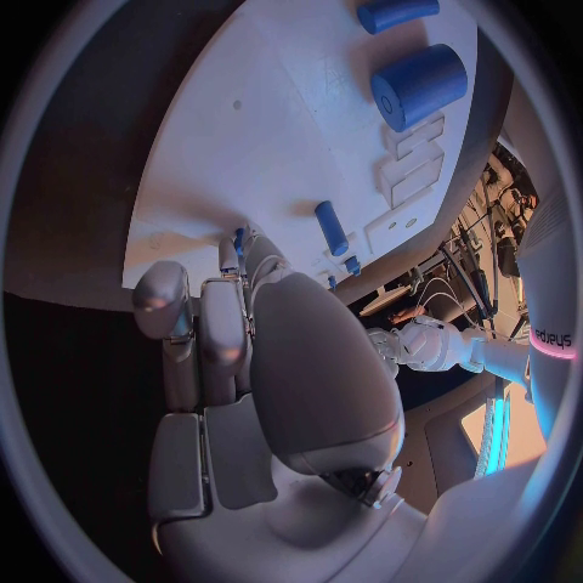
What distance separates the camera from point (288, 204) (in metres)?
0.136

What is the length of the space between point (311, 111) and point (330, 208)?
0.068 m

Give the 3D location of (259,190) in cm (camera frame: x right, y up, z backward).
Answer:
(-2.1, 6.0, -11.3)

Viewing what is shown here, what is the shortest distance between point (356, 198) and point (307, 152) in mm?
81

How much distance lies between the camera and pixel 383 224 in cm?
19.8

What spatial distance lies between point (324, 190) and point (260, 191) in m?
0.058

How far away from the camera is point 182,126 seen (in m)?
0.057

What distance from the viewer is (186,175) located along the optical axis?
8.0cm

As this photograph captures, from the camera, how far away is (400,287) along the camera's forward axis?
4.722 feet

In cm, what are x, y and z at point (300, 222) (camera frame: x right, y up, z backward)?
(1.4, 5.5, -16.1)

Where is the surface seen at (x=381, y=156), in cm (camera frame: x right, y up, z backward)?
(8.5, 9.7, -11.3)

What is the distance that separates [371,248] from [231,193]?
0.818 ft

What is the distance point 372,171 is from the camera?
12.7 cm

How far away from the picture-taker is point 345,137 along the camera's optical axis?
0.095 metres

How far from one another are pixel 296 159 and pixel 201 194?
0.070 m

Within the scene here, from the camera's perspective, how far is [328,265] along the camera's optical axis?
0.278 metres

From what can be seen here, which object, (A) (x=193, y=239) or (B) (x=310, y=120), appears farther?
(A) (x=193, y=239)

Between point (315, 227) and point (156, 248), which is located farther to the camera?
point (315, 227)

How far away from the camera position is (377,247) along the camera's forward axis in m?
0.266

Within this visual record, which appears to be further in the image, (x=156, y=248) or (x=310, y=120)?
(x=156, y=248)

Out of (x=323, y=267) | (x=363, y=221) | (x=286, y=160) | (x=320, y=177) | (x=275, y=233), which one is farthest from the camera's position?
(x=323, y=267)

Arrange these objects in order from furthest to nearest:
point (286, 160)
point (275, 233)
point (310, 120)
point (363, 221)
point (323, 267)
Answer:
point (323, 267) > point (363, 221) > point (275, 233) > point (286, 160) > point (310, 120)

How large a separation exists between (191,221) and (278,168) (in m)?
0.073
